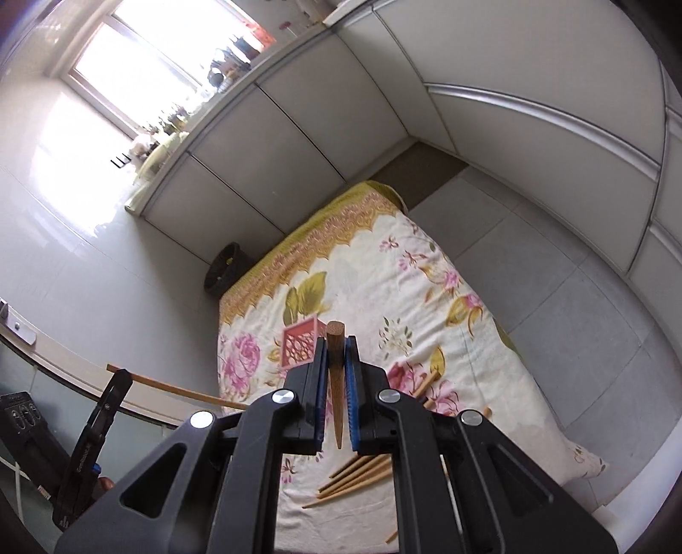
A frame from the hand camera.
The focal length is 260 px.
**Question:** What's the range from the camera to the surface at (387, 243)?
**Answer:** 52.5 centimeters

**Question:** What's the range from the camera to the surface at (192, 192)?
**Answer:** 101.1 centimeters

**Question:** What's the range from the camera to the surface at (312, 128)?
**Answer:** 99.4 centimeters

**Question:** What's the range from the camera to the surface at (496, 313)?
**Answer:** 60.2 centimeters

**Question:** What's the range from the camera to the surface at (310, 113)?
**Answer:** 95.0 centimeters

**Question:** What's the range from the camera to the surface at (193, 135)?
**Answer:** 84.6 centimeters

